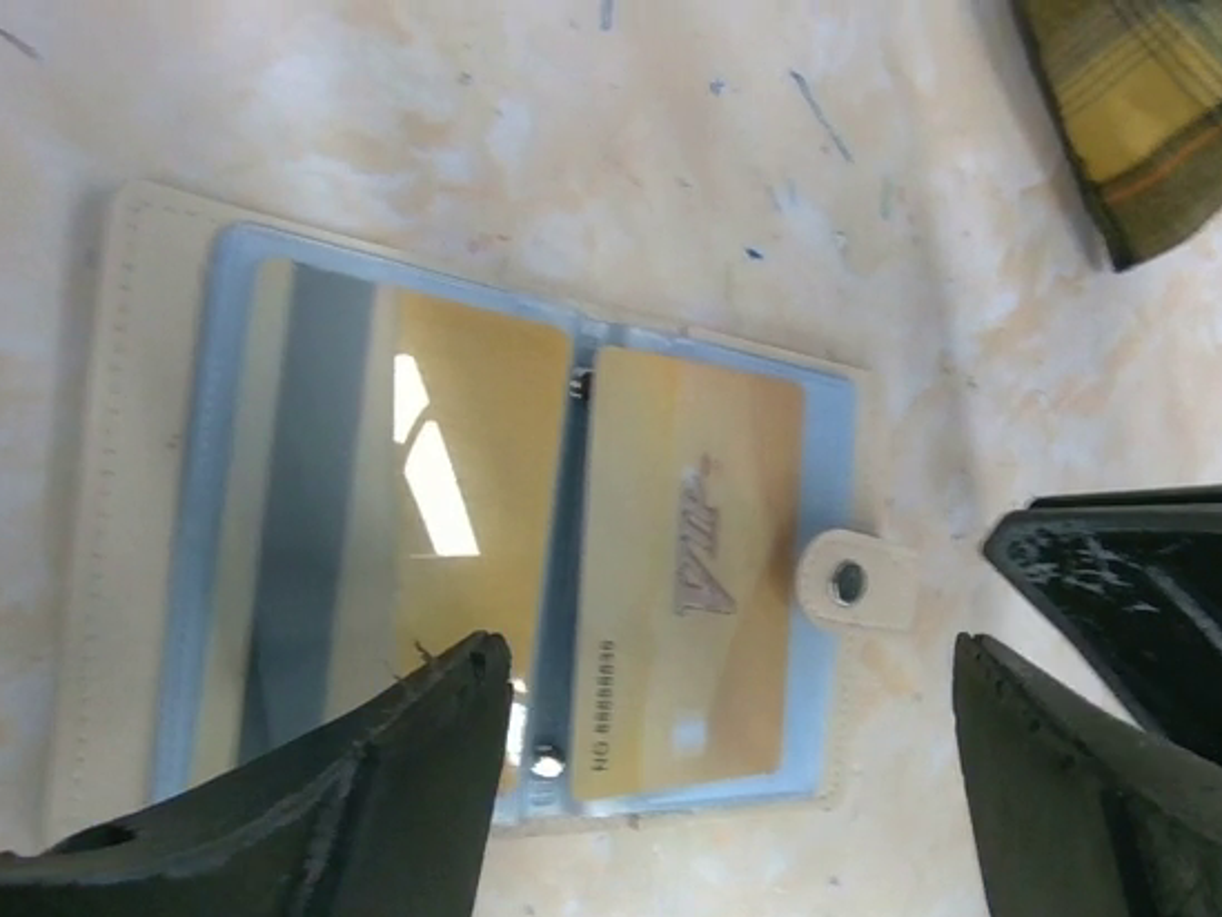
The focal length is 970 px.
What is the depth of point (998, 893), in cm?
12.4
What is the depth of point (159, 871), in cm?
6.1
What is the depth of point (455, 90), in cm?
17.1
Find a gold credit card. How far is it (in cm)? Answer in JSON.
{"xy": [695, 424], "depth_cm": 20.1}
